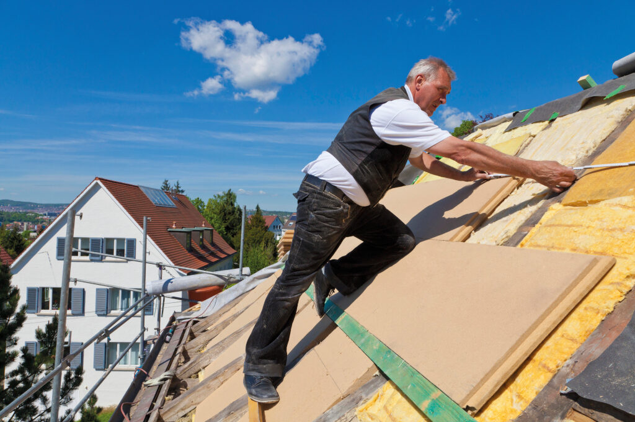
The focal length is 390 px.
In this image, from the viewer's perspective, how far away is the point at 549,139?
9.02 feet

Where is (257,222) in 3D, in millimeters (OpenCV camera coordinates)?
(-5999, 1138, 39188)

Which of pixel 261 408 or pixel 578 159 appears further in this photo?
pixel 578 159

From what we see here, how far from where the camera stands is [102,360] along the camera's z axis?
695 inches

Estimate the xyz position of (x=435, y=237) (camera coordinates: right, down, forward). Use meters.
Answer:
(0.71, 0.16, 2.38)

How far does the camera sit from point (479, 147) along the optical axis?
1931mm

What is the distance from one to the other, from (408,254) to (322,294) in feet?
1.98

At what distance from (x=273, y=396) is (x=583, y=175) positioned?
1882 mm

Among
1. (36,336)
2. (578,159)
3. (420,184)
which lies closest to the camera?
(578,159)

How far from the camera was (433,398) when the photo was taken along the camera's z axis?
1.17 meters

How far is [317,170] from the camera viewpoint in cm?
207

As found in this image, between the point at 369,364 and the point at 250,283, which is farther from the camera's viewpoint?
the point at 250,283

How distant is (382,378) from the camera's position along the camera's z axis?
1.47 meters

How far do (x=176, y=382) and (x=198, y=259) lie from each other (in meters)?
18.9

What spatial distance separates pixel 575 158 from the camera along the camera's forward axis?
7.41ft

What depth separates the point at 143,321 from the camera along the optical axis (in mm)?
7969

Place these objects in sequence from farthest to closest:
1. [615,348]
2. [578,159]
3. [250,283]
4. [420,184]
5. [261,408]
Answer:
[250,283] → [420,184] → [578,159] → [261,408] → [615,348]

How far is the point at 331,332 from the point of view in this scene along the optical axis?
85.2 inches

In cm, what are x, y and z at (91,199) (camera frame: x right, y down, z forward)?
(-1047, -53, 1830)

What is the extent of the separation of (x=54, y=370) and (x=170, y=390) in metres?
1.08

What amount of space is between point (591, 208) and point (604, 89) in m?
1.56

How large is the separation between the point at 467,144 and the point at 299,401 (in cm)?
143

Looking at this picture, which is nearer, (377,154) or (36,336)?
(377,154)
